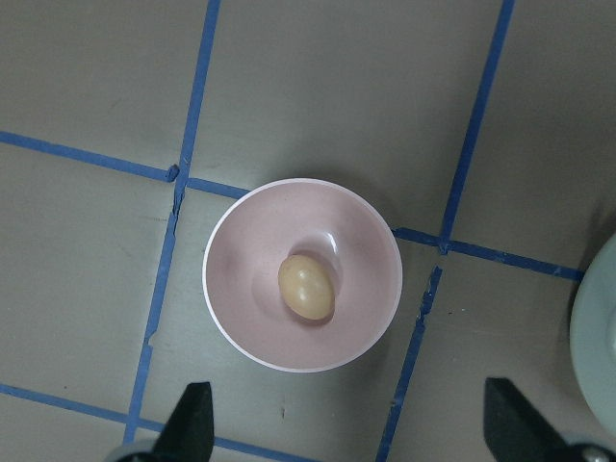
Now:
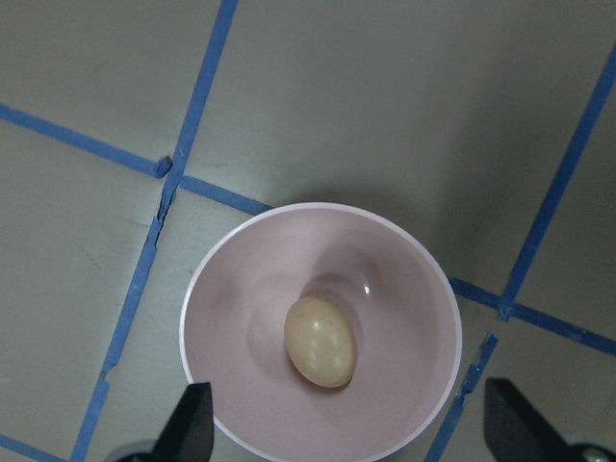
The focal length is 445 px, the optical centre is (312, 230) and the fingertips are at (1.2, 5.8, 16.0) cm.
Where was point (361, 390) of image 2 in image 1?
[338, 328]
